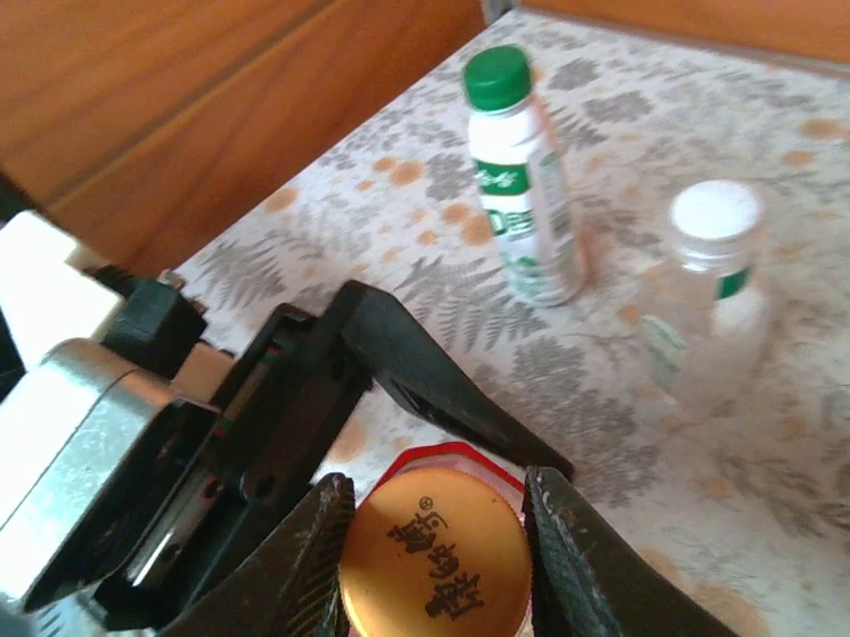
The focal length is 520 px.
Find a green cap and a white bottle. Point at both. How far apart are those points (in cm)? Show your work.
Green cap: at (497, 76), depth ~ 28.8 cm
White bottle: at (511, 136), depth ~ 30.7 cm
Gap in the image plane ~ 2.9 cm
Depth gap = 30.7 - 28.8 = 1.9 cm
Total distance = sqrt(gap in the image plane**2 + depth gap**2) = sqrt(2.9**2 + 1.9**2) = 3.5 cm
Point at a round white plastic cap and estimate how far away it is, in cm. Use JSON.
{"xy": [712, 211], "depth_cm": 23.4}
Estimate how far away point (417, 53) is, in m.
0.78
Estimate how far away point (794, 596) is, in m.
0.27
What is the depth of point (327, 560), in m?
0.07
